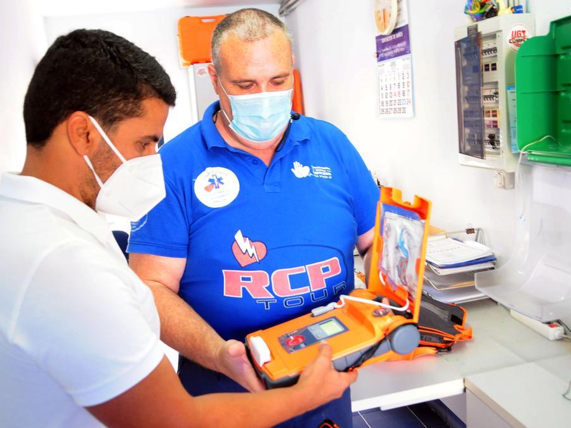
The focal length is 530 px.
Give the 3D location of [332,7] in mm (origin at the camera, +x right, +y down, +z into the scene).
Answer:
(316, -1393, 3597)

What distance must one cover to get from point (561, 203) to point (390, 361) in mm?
693

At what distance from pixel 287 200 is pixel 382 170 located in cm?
176

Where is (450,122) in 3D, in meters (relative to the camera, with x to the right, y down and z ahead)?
(0.70, -0.39, 2.25)

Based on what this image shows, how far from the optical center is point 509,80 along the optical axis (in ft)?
5.46

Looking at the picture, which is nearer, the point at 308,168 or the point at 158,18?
the point at 308,168

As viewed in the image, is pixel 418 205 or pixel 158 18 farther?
pixel 158 18

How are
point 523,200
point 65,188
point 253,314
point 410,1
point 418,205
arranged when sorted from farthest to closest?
point 410,1 → point 523,200 → point 253,314 → point 418,205 → point 65,188

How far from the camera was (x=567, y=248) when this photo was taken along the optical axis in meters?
1.55

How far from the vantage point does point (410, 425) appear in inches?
101

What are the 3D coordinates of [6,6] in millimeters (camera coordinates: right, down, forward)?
(-2017, -1506, 3889)

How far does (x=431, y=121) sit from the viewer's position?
243 cm

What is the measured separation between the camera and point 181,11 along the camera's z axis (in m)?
5.17

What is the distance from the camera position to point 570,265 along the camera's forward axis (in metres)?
1.54

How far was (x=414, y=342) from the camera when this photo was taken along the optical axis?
1213 mm

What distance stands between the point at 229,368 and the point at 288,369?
0.18 metres

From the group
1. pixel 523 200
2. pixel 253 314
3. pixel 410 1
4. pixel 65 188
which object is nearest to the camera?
pixel 65 188

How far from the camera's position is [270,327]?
1396mm

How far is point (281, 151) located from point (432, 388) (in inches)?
31.0

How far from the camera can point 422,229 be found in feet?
3.85

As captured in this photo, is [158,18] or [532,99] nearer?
[532,99]

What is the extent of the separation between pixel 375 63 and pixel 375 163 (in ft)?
1.92

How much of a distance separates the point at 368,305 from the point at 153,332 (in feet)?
1.89
